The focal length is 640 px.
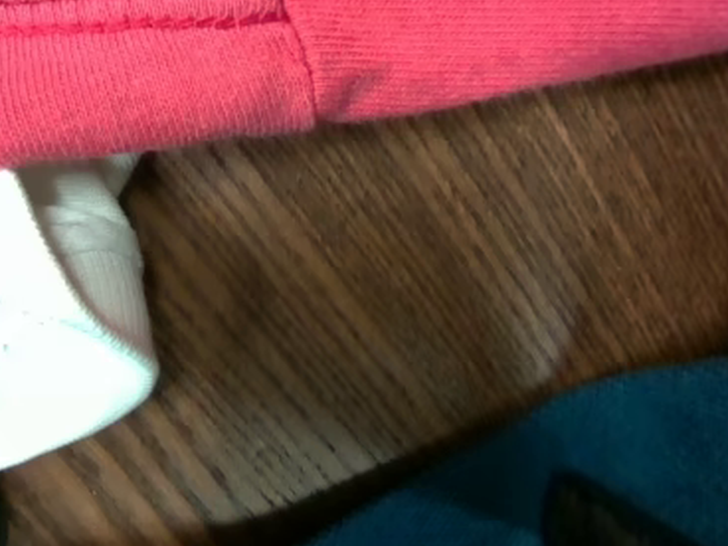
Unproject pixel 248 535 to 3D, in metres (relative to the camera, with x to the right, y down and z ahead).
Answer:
(-0.018, 0.041, 0.099)

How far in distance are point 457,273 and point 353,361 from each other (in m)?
0.019

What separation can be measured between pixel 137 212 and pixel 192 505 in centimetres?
4.6

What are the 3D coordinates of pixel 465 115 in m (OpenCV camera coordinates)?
(0.013, -0.020, 0.085)

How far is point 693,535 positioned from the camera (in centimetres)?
10.1

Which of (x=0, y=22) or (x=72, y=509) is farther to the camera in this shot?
(x=72, y=509)

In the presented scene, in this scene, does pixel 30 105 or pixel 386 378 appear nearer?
pixel 30 105

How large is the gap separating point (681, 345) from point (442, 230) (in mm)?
41

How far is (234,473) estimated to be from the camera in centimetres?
9.6

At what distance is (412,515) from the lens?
0.326 ft

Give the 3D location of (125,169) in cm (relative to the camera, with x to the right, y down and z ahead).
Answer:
(-3.0, -1.3, 7.8)

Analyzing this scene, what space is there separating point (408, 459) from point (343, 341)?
2.2cm

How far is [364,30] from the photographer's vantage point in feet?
0.231

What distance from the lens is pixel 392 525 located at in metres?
0.099

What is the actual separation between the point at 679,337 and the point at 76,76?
0.089 m

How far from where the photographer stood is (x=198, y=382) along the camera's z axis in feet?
0.297

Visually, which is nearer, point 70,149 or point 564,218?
point 70,149

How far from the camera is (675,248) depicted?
3.77 inches

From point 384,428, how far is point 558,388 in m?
0.026

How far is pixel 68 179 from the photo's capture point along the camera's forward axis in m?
0.072

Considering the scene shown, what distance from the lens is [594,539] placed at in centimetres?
8.6
